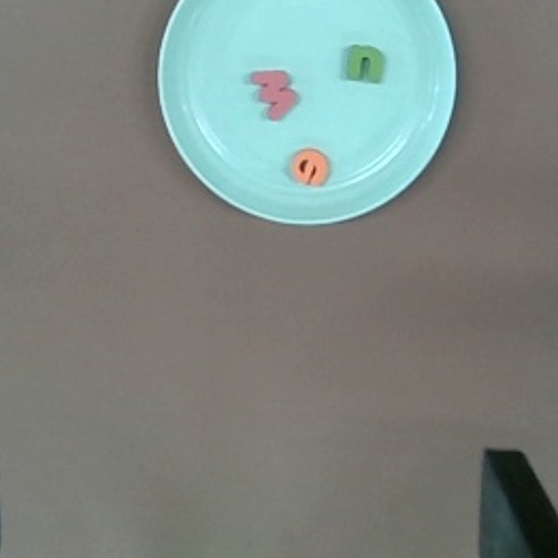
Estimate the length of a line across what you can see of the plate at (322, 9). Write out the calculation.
Real size ≈ 19.7 cm
Edges: (158, 77), (454, 77)
Size in the image = 454 - 158 = 296 px
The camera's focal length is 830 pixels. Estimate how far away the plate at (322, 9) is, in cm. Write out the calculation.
Depth = focal length × real size / size in the image = 830 × 19.7 / 296 = 55.2 cm
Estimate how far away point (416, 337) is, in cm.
62.1
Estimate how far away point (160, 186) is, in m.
0.597
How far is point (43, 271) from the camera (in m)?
0.618
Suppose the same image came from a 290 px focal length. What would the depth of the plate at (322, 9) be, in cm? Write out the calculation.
Depth = focal length × real size / size in the image = 290 × 19.7 / 296 = 19.3 cm
